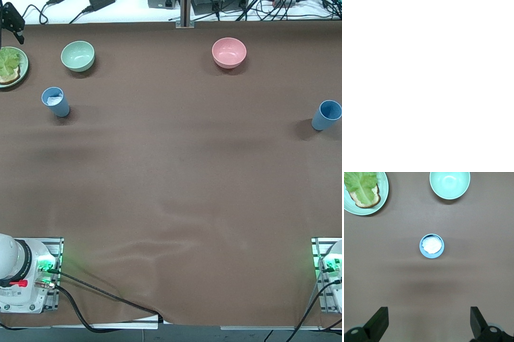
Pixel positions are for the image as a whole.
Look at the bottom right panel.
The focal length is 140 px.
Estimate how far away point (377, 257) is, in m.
0.551
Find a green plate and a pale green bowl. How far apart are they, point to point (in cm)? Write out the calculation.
Green plate: at (384, 185), depth: about 49.7 cm
Pale green bowl: at (449, 183), depth: about 50.1 cm
Difference in the image plane: about 23.7 cm
Depth difference = 50.1 - 49.7 = 0.4 cm
Total distance = sqrt(difference in the image plane^2 + depth difference^2) = sqrt(23.7^2 + 0.4^2) = 23.7 cm
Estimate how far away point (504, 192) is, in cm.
52.3
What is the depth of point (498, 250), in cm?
56.1
